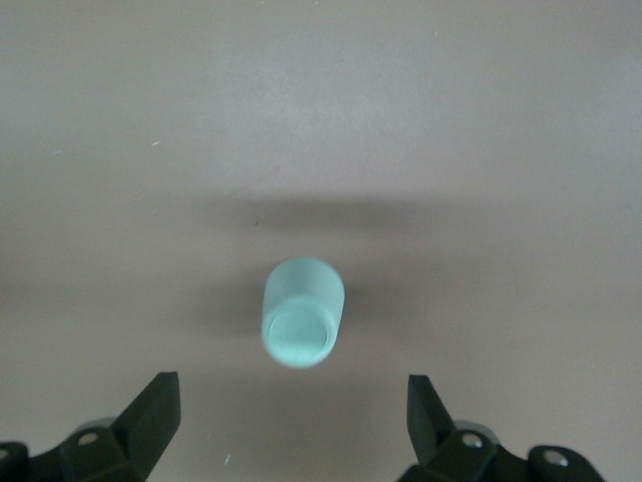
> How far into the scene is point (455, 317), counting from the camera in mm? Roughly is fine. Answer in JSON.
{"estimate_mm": 373}
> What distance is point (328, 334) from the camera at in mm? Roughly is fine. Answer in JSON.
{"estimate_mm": 289}
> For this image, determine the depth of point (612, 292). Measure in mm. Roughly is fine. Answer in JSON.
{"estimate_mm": 367}
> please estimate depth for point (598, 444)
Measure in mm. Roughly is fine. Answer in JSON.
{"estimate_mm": 404}
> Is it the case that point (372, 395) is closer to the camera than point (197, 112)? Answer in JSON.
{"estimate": false}
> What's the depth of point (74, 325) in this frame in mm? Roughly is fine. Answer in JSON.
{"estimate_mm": 376}
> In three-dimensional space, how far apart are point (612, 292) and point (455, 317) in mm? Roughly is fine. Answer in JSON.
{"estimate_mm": 151}
